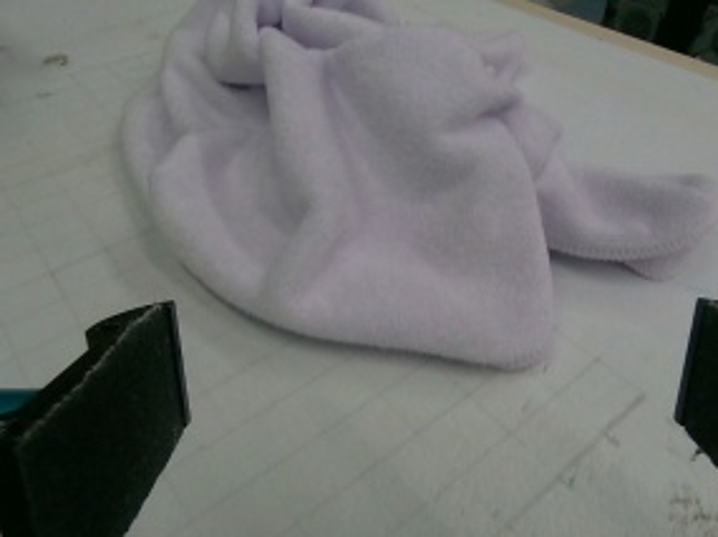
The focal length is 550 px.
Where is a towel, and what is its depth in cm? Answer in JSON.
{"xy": [394, 190], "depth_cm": 21.7}
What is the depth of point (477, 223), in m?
0.206
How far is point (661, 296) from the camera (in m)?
0.226
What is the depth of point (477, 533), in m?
0.157
